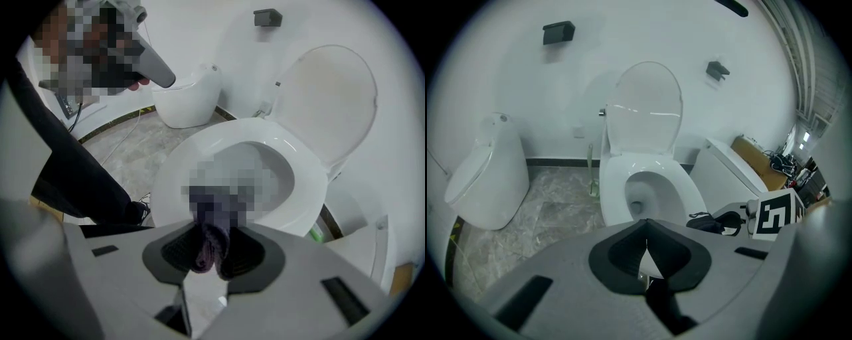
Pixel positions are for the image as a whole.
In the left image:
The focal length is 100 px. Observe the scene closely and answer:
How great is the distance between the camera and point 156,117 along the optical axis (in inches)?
46.03

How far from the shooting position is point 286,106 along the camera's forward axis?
300 mm

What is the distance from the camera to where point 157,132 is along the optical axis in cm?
96.7

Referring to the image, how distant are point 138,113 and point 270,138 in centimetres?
176.3

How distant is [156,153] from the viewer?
79.1 centimetres

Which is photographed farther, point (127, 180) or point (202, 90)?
point (202, 90)

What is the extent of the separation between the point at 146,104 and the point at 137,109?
16.0 centimetres

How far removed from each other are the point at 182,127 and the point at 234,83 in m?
0.73

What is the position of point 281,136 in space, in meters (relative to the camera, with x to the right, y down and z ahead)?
(0.228, -0.118, 0.298)

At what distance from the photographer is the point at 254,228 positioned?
78 millimetres

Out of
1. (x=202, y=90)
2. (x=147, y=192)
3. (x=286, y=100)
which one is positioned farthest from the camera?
(x=202, y=90)

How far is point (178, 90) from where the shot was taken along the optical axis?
2.170 ft

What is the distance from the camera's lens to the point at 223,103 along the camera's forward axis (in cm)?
112.9

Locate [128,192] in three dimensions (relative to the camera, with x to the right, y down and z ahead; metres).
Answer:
(-0.601, 0.155, 0.567)

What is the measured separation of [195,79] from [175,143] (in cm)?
62.5

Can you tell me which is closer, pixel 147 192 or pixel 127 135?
pixel 147 192

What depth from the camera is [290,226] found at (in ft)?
0.47
